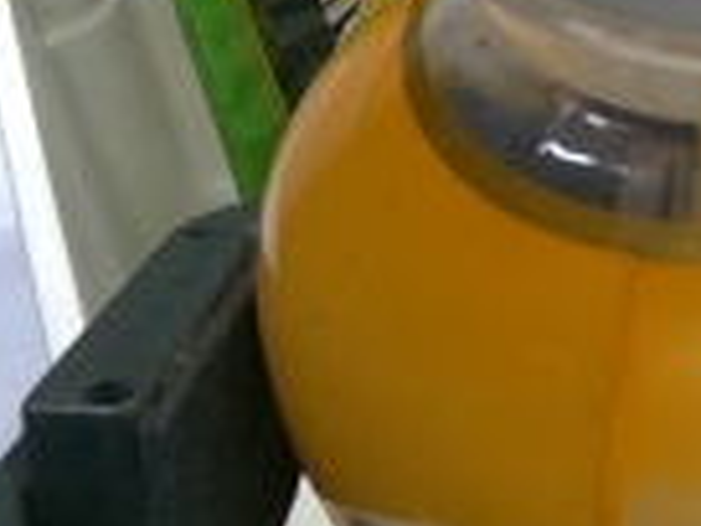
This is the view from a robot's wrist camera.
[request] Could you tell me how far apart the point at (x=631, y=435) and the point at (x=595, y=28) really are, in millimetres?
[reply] roughly 23 millimetres
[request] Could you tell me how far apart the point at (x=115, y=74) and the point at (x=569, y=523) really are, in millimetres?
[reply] roughly 171 millimetres
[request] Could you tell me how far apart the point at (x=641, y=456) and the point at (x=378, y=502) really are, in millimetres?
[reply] roughly 19 millimetres
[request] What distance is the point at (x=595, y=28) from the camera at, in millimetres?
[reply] roughly 58 millimetres
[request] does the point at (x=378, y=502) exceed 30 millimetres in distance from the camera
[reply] yes
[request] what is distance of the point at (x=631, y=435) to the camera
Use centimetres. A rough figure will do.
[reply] roughly 6 centimetres
